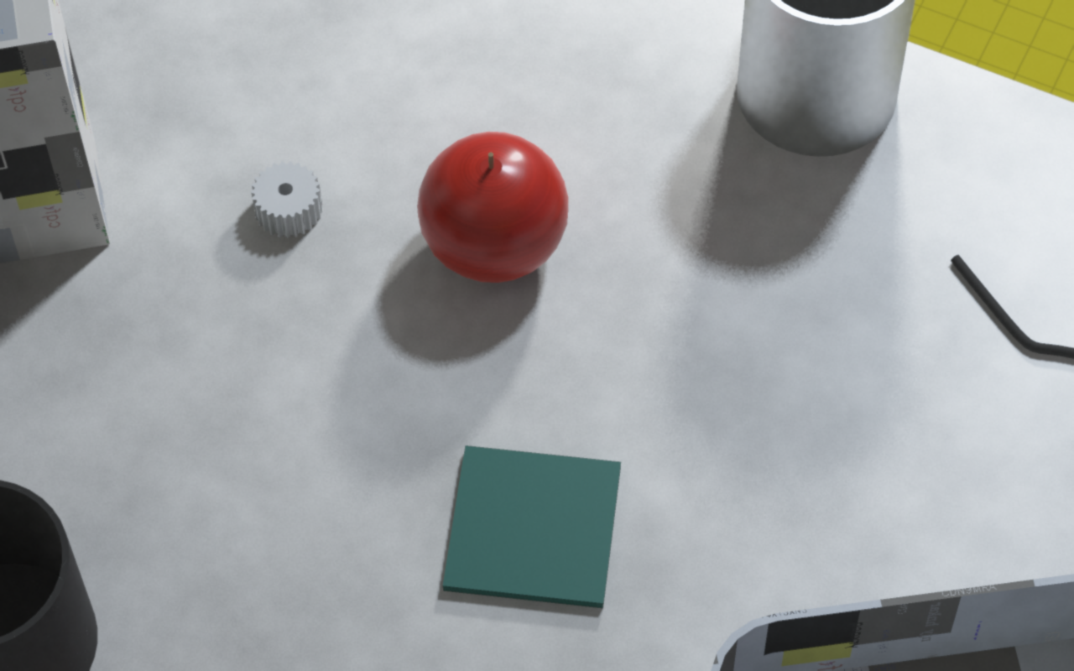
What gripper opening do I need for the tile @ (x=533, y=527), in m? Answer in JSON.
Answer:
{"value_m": 0.07}
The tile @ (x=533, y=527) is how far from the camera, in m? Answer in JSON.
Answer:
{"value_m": 1.23}
